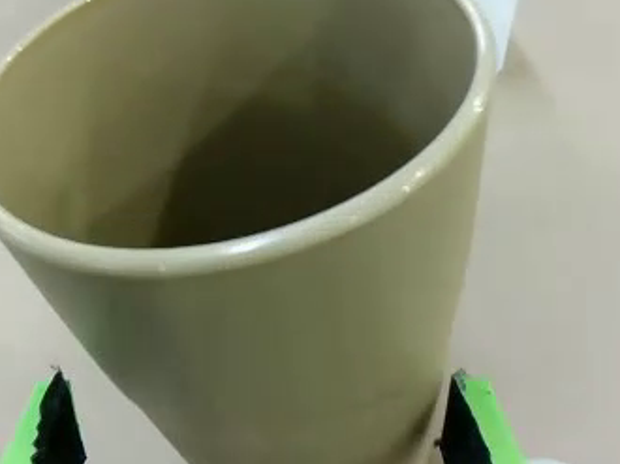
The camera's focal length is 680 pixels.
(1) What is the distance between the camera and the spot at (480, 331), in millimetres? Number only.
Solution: 245
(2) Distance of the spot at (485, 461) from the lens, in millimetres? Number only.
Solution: 110
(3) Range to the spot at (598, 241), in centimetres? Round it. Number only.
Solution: 26
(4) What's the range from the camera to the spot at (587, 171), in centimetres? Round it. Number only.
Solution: 29
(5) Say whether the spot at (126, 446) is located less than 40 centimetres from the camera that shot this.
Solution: yes
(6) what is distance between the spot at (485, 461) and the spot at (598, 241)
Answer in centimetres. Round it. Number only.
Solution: 18
